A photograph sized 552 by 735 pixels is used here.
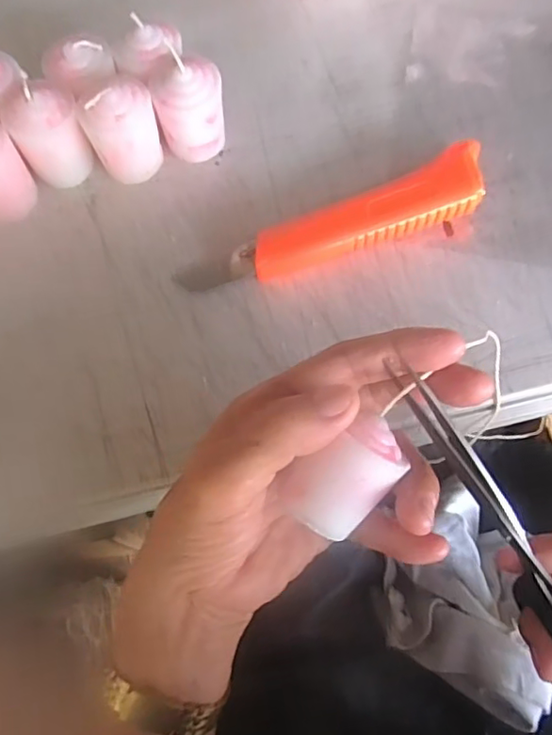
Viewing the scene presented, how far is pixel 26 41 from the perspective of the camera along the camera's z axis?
38.4 centimetres

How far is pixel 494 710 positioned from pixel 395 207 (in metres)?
0.321

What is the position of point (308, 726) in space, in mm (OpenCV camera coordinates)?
(21, 233, 357)

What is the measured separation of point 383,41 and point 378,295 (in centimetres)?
17.7

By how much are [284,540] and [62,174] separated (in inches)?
9.11

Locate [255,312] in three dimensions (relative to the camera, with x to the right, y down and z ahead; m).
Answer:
(-0.011, -0.028, 0.305)

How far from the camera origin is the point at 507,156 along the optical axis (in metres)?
0.340

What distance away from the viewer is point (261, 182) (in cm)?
33.5

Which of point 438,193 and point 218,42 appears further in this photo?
point 218,42

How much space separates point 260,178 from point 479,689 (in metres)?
0.350

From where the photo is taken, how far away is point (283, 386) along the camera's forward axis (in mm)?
219

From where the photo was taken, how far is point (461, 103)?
0.358m

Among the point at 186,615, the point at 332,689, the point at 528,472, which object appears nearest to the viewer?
the point at 186,615

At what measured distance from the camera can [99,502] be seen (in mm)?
272

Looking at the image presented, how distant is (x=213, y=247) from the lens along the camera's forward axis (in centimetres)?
31.9

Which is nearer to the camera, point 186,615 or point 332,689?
point 186,615

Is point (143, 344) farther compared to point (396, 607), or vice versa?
point (396, 607)

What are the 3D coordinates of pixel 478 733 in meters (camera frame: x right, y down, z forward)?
(0.133, 0.241, 0.365)

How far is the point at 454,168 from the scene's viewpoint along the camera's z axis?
0.308m

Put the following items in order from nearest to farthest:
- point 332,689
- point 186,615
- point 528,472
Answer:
point 186,615 < point 332,689 < point 528,472

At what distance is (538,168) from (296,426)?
0.242m

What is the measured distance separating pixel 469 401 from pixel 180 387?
0.143m

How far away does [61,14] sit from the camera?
1.294 ft
